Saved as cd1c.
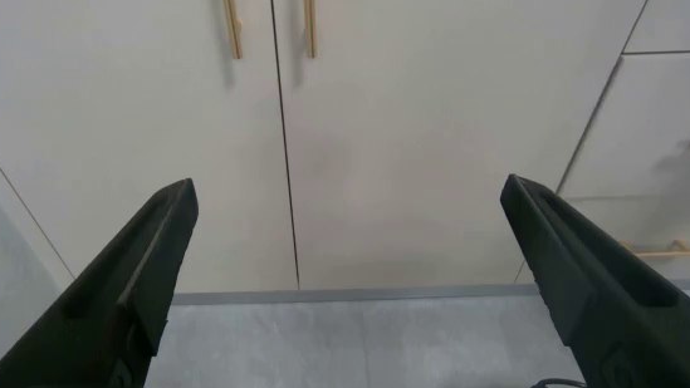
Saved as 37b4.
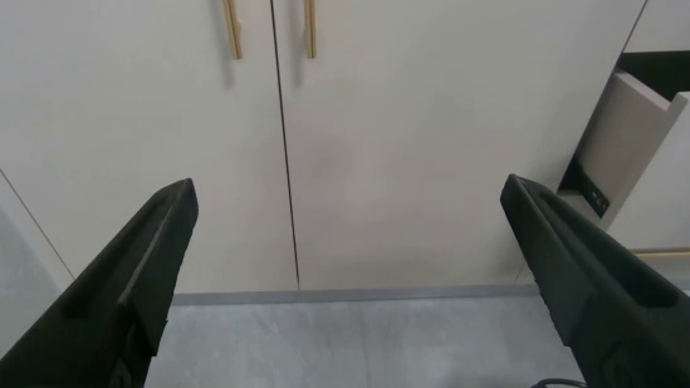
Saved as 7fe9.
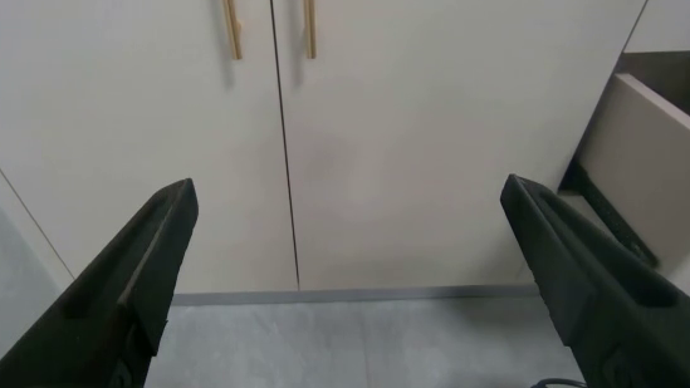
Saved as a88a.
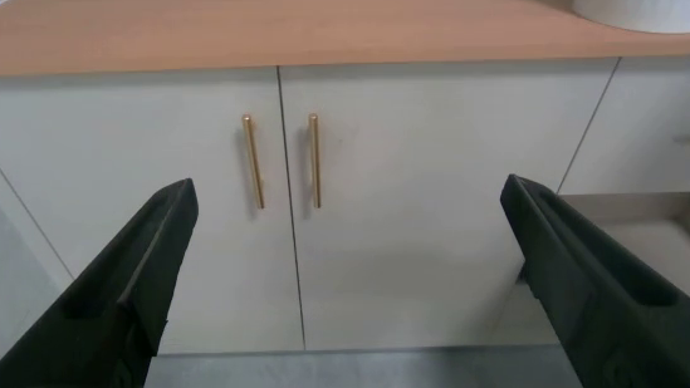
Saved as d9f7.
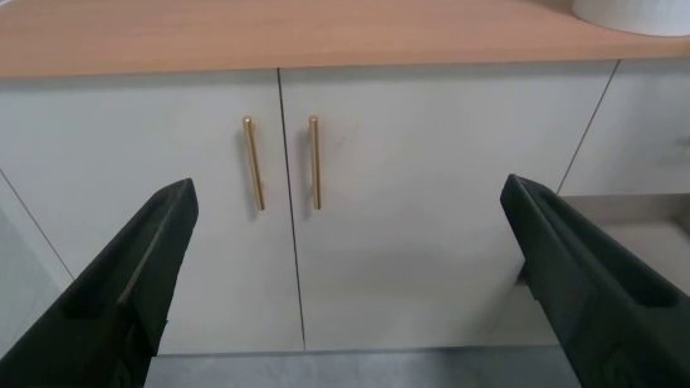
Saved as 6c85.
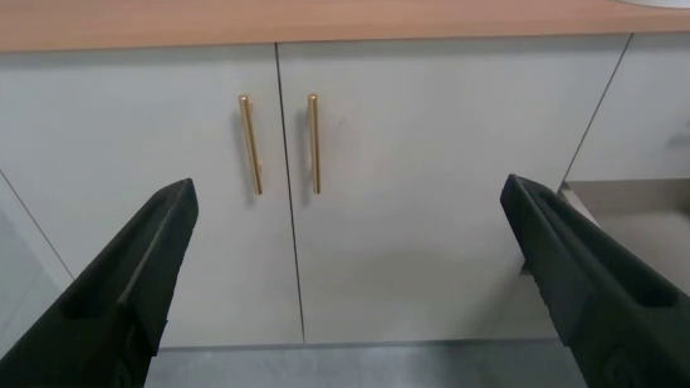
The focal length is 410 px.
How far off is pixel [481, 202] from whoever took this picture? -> Approximately 63.1 cm.
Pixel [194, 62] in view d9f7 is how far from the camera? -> It's 44.9 cm away.
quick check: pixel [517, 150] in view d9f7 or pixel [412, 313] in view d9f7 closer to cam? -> Closer: pixel [517, 150] in view d9f7
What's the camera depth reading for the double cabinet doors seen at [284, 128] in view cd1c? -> Around 53.4 cm.
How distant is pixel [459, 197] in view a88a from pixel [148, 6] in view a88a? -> It comes to 52.3 cm.
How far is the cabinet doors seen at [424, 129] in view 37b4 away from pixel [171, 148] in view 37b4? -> I get 33.5 cm.
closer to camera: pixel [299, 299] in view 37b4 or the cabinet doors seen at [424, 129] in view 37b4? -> That would be the cabinet doors seen at [424, 129] in view 37b4.
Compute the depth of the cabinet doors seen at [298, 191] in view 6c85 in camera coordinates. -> Approximately 59.0 cm.
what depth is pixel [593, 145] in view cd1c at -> About 58.0 cm.
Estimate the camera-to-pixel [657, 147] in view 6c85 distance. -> 58.8 cm, roughly.
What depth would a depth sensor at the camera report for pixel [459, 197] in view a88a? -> Approximately 61.8 cm.
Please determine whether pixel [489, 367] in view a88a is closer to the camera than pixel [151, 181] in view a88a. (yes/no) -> No
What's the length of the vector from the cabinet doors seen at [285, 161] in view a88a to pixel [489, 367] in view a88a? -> Approximately 76.7 cm.
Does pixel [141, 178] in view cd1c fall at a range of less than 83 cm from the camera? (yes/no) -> Yes
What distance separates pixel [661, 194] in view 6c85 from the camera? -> 79.9 cm, roughly.
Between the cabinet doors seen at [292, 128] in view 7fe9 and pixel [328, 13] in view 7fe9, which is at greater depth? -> Looks like the cabinet doors seen at [292, 128] in view 7fe9.
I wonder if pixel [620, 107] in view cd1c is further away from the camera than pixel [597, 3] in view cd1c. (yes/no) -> Yes
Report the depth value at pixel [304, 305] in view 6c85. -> About 78.1 cm.
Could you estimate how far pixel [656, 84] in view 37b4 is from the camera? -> 52.8 cm, roughly.
